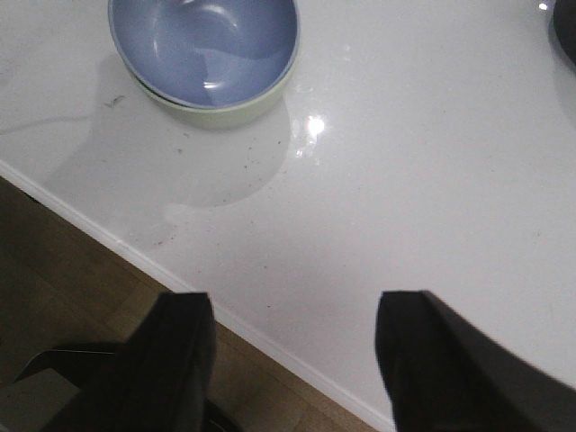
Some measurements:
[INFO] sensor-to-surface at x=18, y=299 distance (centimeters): 103
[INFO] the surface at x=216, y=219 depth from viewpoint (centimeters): 34
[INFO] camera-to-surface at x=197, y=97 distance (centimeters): 37
